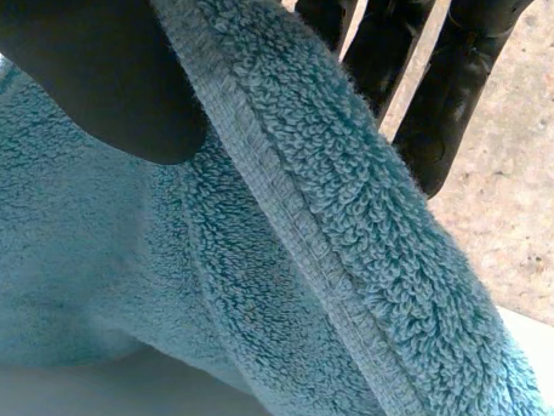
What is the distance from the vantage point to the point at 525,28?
56.6 centimetres

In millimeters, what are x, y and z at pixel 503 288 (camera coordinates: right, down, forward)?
(295, 104, 632)

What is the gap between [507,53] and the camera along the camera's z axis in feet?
1.904

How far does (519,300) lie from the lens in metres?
0.626

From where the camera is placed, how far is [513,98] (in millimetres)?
587

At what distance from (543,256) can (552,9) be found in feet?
0.976

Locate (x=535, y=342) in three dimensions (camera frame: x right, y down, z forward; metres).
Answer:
(0.296, 0.154, 0.559)

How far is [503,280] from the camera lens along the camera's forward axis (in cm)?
63.1

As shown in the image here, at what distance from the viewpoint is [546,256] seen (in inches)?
23.75

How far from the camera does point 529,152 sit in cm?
59.0

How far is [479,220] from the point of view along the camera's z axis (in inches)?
24.81

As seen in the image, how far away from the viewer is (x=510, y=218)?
613 mm

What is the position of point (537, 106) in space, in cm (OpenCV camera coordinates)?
(31.5, -12.3, 57.7)
